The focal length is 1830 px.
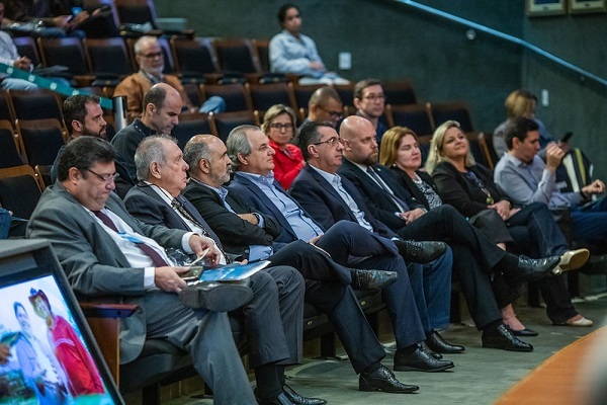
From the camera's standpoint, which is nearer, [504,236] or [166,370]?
[166,370]

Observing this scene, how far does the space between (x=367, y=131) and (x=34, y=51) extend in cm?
358

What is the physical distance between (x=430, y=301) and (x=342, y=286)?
3.77 feet

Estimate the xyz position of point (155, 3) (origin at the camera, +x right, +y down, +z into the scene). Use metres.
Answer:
(-1.22, -1.64, 15.06)

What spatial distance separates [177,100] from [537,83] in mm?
6121

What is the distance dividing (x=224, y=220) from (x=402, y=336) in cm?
88

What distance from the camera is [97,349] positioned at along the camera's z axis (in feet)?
16.4

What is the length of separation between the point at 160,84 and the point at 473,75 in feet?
20.7

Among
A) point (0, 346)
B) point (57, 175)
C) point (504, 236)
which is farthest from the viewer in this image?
point (504, 236)

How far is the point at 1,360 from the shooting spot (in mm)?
4564

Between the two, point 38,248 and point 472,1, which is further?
point 472,1

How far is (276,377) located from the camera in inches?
231

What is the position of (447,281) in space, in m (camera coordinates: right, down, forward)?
(0.61, 0.33, 7.69)

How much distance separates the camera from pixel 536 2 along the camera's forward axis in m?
13.3

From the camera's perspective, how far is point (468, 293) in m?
7.87

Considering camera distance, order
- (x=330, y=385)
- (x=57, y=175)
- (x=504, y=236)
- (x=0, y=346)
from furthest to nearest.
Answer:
(x=504, y=236)
(x=330, y=385)
(x=57, y=175)
(x=0, y=346)

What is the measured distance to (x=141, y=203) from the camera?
20.2ft

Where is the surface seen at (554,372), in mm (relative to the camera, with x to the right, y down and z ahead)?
(375, 253, 2725)

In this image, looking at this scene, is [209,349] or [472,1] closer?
[209,349]

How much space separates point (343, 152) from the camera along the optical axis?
27.6ft

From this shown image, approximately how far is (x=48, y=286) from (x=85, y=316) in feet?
0.75

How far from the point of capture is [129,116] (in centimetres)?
947

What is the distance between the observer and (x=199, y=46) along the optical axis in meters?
12.7
